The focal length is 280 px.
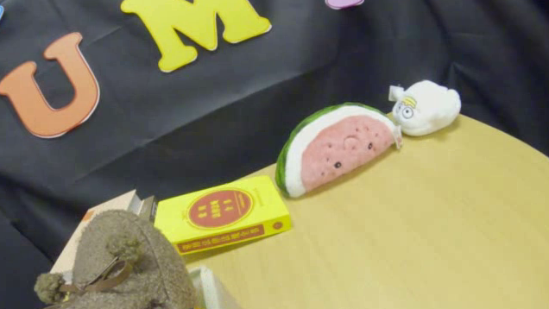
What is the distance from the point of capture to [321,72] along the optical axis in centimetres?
83.5

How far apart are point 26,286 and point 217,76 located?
3.341 feet

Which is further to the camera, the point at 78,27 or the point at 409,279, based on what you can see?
the point at 78,27

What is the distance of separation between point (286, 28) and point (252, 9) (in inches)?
4.59

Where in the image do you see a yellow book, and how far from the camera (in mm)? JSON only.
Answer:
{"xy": [224, 214], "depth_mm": 510}

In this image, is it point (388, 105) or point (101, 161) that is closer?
point (101, 161)

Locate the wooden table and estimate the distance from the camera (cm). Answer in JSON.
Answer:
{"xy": [410, 287], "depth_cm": 29.9}

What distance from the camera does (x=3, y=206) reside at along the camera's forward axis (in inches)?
23.17

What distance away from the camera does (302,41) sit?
0.789m

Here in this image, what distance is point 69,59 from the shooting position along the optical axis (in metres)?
0.597

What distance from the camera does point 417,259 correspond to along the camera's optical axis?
33.9 centimetres

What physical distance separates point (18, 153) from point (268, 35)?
34.85 inches

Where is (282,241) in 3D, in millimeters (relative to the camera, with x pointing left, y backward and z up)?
(-20, -478, -175)

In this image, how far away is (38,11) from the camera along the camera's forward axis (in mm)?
501

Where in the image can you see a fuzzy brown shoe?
[125,279]

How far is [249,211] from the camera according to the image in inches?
20.01

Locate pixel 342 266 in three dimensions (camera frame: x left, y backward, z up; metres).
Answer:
(-0.112, -0.380, -0.183)

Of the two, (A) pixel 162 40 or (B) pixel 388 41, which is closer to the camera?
(A) pixel 162 40

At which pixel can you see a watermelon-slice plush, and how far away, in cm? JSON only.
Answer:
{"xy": [337, 148], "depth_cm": 56.7}

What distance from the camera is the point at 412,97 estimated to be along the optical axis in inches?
24.89

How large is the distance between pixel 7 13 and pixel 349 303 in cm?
119.9

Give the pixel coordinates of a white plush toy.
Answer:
(425, 107)
